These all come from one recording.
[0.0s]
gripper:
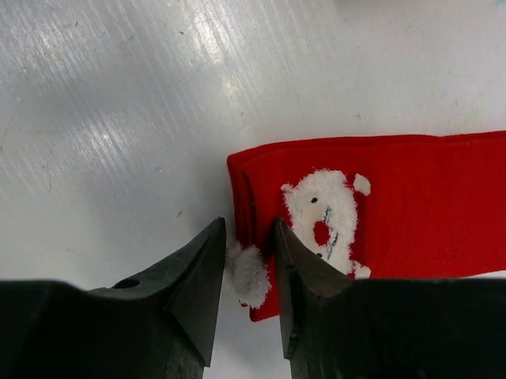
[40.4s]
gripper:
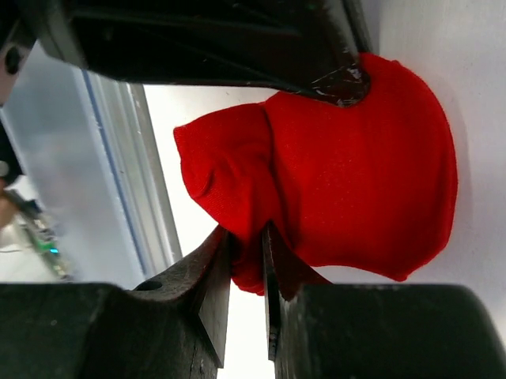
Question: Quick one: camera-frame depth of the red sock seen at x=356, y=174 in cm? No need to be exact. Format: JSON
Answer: {"result_cm": 11}

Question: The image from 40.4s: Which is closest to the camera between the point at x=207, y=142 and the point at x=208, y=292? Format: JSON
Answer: {"result": "point at x=208, y=292"}

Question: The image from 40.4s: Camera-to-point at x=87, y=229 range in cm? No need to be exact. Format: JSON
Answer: {"result_cm": 44}

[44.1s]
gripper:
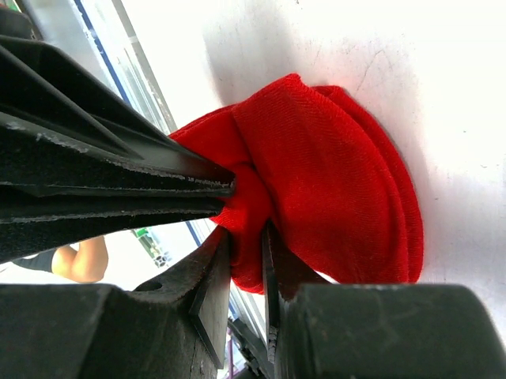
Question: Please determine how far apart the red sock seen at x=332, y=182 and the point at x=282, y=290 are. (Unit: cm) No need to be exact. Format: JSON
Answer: {"result_cm": 4}

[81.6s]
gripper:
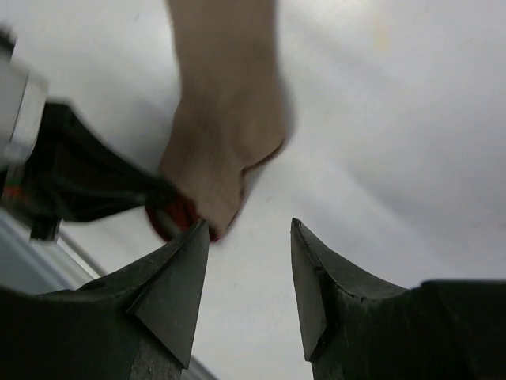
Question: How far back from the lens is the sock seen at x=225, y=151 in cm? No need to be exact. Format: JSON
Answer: {"result_cm": 25}

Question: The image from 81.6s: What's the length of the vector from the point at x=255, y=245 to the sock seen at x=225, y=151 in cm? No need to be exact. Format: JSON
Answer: {"result_cm": 9}

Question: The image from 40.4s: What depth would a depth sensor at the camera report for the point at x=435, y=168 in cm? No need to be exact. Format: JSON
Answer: {"result_cm": 9}

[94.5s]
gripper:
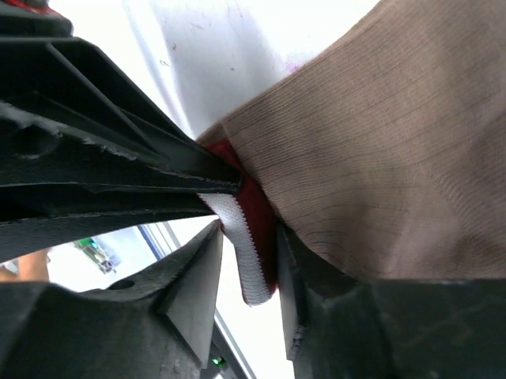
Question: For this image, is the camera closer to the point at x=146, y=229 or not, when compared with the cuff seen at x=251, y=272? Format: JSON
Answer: {"result": false}

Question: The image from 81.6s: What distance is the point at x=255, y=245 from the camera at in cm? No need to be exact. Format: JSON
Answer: {"result_cm": 27}

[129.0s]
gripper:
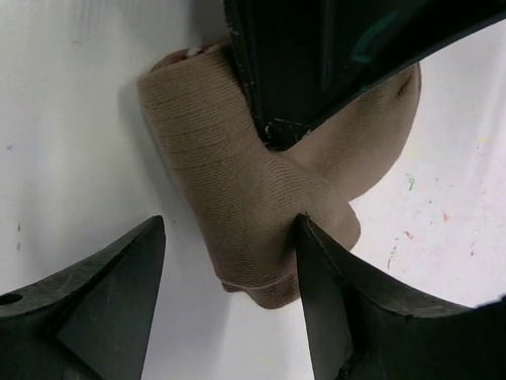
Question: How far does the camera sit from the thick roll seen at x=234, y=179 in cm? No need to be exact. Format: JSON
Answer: {"result_cm": 13}

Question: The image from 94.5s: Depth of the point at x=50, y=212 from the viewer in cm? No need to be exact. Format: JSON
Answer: {"result_cm": 8}

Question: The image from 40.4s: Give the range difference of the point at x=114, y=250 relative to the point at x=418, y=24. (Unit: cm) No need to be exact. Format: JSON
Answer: {"result_cm": 29}

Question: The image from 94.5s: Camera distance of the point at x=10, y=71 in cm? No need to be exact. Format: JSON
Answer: {"result_cm": 8}

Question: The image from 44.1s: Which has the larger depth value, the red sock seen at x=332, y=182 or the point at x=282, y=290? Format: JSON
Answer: {"result": "red sock seen at x=332, y=182"}

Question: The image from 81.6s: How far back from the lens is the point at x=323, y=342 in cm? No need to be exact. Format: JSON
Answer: {"result_cm": 7}

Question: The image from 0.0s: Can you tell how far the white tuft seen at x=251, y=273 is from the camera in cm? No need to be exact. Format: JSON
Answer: {"result_cm": 14}

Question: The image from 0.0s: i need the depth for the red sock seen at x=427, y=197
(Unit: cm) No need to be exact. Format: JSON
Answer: {"result_cm": 16}

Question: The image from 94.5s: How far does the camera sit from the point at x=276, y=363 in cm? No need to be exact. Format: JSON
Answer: {"result_cm": 28}

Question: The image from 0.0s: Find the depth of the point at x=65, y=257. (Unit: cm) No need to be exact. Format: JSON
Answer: {"result_cm": 14}

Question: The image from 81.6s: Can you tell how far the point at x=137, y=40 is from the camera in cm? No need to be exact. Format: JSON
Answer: {"result_cm": 25}

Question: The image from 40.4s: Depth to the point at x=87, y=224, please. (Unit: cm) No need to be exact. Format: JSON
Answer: {"result_cm": 42}

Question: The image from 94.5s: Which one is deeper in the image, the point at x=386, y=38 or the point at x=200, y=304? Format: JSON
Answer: {"result": "point at x=200, y=304"}

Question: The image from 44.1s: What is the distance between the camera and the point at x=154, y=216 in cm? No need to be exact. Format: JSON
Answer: {"result_cm": 10}

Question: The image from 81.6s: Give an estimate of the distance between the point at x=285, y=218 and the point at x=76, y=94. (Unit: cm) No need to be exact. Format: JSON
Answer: {"result_cm": 23}

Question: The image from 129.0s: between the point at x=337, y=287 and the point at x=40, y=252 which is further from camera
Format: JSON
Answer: {"result": "point at x=40, y=252"}

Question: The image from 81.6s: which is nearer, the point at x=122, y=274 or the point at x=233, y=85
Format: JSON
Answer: {"result": "point at x=122, y=274"}

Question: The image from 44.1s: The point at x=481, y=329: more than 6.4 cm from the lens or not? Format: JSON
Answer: {"result": false}

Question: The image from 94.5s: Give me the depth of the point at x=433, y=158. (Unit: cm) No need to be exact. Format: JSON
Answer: {"result_cm": 8}

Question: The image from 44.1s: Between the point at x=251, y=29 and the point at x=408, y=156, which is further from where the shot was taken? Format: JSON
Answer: {"result": "point at x=251, y=29"}

